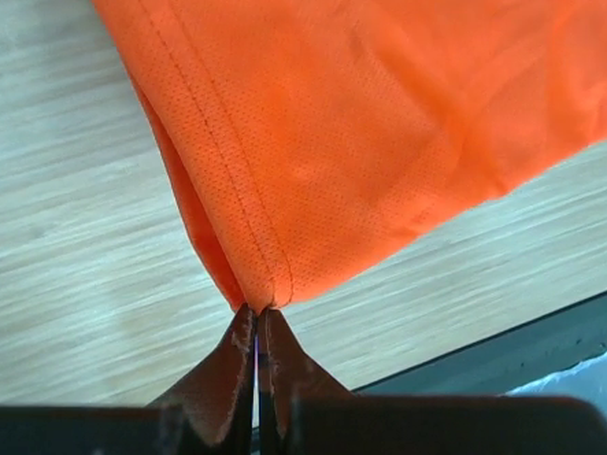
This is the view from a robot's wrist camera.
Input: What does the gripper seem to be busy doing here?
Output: It seems to be handling a piece of orange fabric by its corner, perhaps to fold or move it.
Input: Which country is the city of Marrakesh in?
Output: Morocco
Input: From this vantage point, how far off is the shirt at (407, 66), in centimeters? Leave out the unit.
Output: 19.9
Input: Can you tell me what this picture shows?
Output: A dark gripper is at the corner of a stitched orange fabric item lying over a pale surface with a wood-grain look.
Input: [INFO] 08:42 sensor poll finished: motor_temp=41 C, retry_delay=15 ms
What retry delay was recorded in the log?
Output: 15 ms
